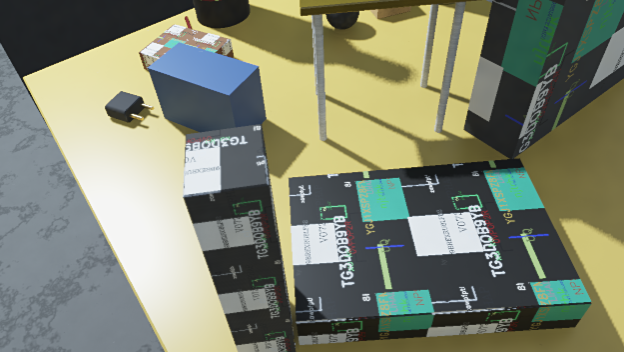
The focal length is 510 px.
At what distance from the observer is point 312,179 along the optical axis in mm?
438

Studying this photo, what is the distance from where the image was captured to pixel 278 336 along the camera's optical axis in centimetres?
34.8

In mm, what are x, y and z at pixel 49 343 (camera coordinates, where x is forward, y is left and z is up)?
(1059, 564, -359)

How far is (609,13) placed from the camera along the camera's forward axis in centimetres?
43.5

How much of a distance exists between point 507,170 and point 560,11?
0.128m

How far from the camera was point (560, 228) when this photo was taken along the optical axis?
43.7 cm

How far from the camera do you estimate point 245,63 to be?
0.501m

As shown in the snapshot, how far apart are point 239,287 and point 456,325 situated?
0.164 m

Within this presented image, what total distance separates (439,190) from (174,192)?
0.244 metres

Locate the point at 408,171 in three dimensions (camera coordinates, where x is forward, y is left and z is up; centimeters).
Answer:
(44.0, -8.1, 0.4)

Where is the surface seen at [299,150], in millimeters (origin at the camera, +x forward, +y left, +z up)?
(513, 14, 26)

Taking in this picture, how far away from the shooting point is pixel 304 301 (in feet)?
1.184

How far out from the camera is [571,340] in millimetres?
373

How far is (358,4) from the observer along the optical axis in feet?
1.328

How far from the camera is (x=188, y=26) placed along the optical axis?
26.71 inches
